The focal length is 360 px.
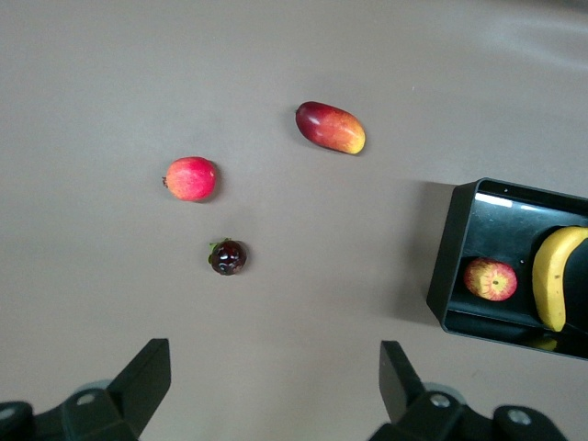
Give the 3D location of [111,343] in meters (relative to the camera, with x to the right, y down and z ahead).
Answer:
(-0.350, 0.225, 0.668)

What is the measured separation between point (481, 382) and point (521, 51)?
1.945 feet

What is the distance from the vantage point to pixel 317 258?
641 millimetres

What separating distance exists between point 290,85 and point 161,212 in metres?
0.319

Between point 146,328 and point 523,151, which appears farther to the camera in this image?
point 146,328

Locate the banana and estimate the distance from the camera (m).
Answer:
(551, 277), 0.595 m

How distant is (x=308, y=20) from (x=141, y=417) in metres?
0.631

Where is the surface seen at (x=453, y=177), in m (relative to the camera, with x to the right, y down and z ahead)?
(0.274, -0.082, 0.621)

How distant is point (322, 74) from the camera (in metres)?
0.605

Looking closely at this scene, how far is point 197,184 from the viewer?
1.859ft

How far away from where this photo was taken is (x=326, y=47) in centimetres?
60.1

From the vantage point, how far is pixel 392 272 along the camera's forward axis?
64.2 cm

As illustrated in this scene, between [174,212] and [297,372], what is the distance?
1.223ft

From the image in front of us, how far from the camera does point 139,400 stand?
12.1cm

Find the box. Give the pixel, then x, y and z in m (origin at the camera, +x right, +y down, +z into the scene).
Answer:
[450, 249], at (0.252, 0.041, 0.583)

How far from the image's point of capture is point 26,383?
0.680 m

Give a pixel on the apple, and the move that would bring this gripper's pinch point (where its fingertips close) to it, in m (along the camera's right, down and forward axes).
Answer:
(489, 280), offset (0.322, 0.029, 0.409)

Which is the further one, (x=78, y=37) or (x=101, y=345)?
(x=101, y=345)

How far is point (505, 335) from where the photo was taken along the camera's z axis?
0.572 meters
